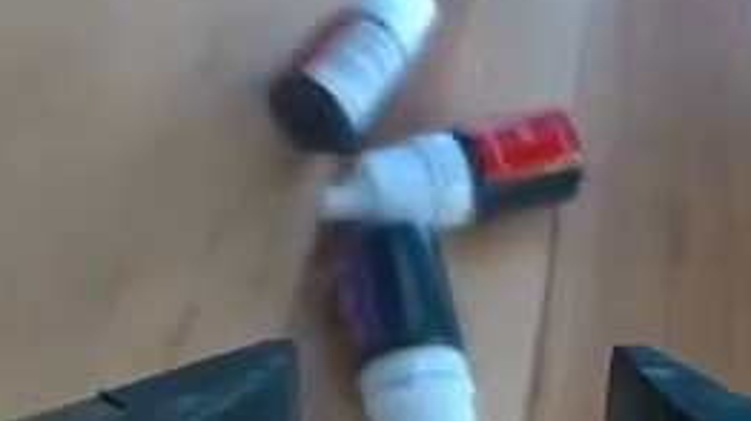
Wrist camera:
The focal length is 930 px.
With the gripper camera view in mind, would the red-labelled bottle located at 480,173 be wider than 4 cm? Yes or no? No.
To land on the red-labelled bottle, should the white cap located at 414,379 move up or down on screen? Up.
